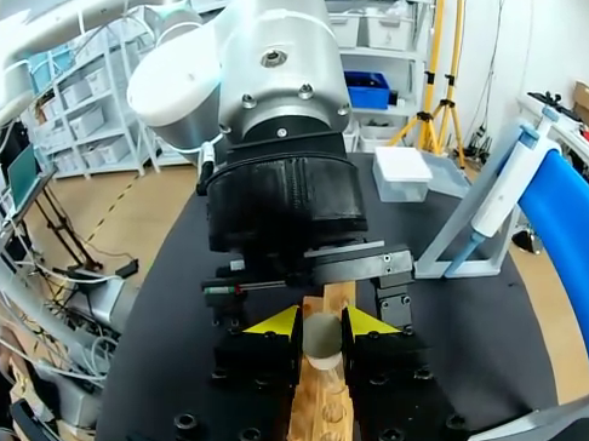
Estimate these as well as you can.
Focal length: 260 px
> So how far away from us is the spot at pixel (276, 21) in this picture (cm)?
14.4 centimeters, roughly.
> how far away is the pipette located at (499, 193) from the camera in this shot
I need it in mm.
That's 180 millimeters.
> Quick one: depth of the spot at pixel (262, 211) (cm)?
It's about 8.3 centimeters away.
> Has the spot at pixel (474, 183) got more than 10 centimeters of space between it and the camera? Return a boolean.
true
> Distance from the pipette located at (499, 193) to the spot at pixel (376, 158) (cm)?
The distance is about 36.3 centimeters.
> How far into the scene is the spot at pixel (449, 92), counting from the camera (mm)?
I'd say 1438 millimeters.
